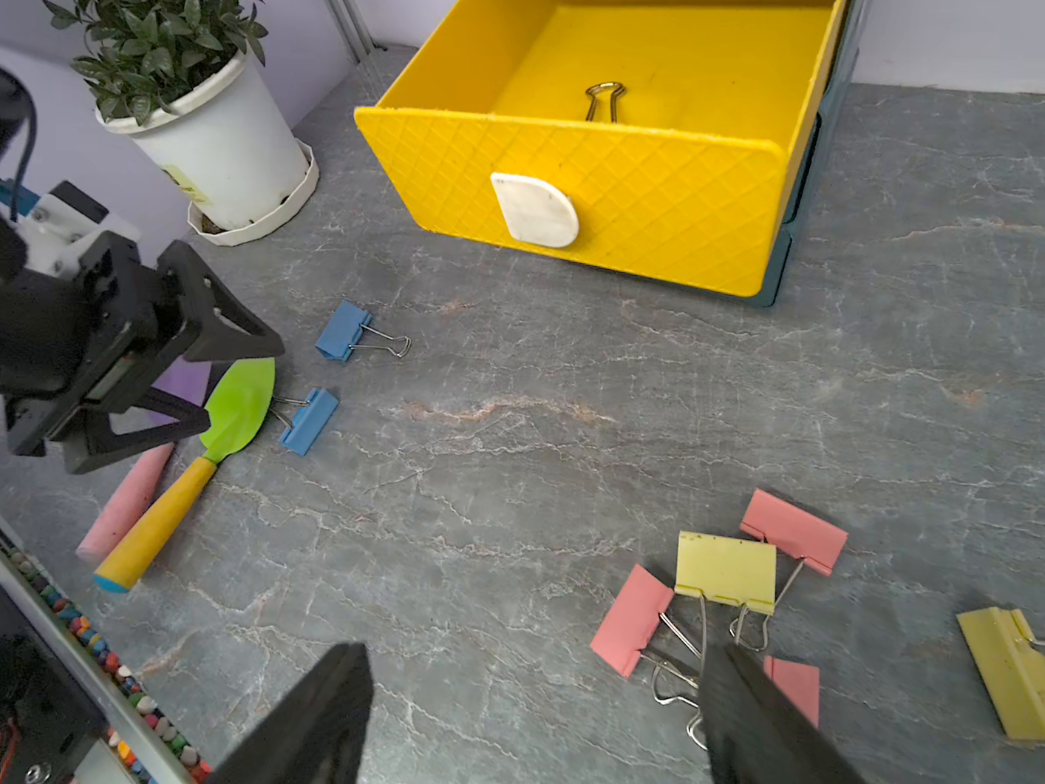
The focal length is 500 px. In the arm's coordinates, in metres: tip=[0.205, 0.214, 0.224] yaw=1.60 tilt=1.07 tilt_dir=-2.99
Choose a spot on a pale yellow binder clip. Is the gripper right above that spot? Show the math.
Pale yellow binder clip: pixel (1016, 671)
Going straight down, the gripper lands at: (618, 726)
Error right in the image ≈ 0.185 m
Error up in the image ≈ 0.019 m
Image right, in the arm's axes = (cos(yaw), sin(yaw)) = (cos(1.60), sin(1.60)) = (-0.029, 1.000)
Image up, in the arm's axes = (-sin(yaw), cos(yaw)) = (-1.000, -0.029)
Move = error right × image right + error up × image up = 0.185 × (-0.029, 1.000) + 0.019 × (-1.000, -0.029) = (-0.024, 0.184) m
Goal = tip + move = (0.205, 0.214) + (-0.024, 0.184) = (0.181, 0.398) m
Distance to move = √((-0.024)² + 0.184²) = 0.186 m
Lined up (within 0.02 m)? 0.186 ≥ 0.02, so no
